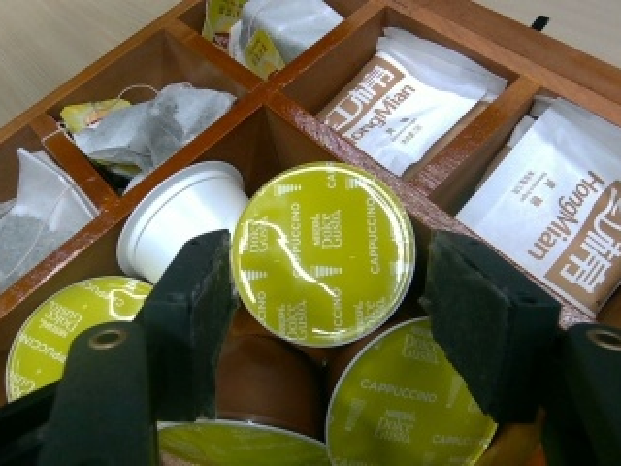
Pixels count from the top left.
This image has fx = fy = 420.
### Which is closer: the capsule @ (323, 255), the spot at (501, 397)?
spot at (501, 397)

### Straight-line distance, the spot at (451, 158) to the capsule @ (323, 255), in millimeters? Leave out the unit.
48

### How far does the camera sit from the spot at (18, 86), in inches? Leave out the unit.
9

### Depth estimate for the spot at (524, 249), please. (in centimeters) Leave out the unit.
12

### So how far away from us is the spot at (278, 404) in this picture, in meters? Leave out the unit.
0.11

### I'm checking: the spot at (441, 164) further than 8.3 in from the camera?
nope

